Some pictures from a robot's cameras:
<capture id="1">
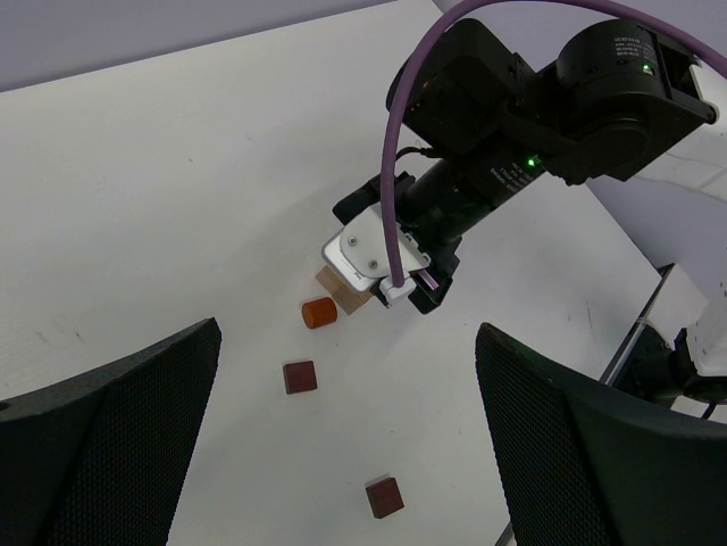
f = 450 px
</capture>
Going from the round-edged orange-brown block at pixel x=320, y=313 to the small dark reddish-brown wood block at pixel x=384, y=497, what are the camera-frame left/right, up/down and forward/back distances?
Right 0.068 meters, then down 0.183 meters, then back 0.031 meters.
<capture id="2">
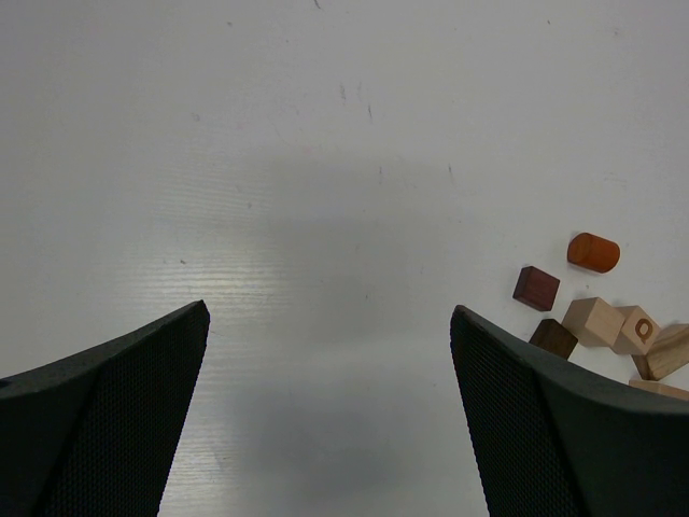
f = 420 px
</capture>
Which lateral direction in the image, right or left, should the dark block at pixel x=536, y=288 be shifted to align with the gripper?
Left.
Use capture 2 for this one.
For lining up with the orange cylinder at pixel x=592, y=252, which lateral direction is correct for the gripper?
Right.
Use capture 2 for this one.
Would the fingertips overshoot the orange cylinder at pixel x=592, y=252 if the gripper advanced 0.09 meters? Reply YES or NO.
NO.
